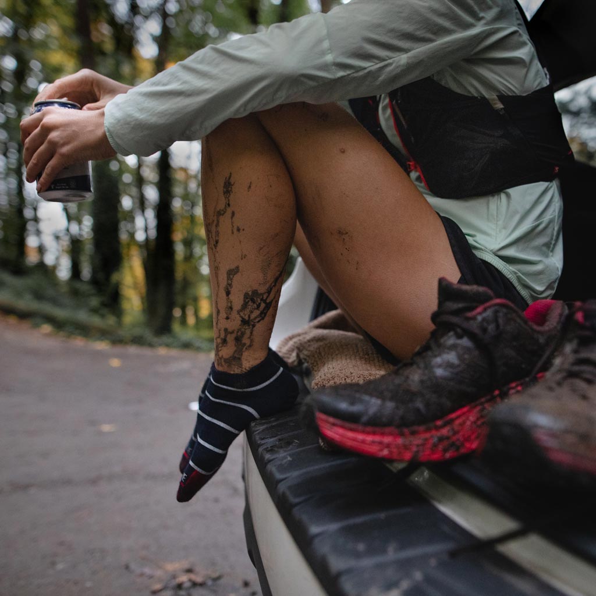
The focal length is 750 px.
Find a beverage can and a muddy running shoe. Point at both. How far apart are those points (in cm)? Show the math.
Beverage can: at (71, 173), depth ≈ 93.2 cm
Muddy running shoe: at (445, 379), depth ≈ 66.8 cm
Gap in the image plane ≈ 47.0 cm
Depth gap = 93.2 − 66.8 = 26.4 cm
Distance = √(gap in the image plane² + depth gap²) = √(47.0² + 26.4²) = 53.9 cm
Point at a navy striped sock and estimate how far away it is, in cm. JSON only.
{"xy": [232, 416], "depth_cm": 87.6}
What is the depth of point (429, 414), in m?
0.657
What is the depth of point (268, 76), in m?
0.792
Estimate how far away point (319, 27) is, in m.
0.798
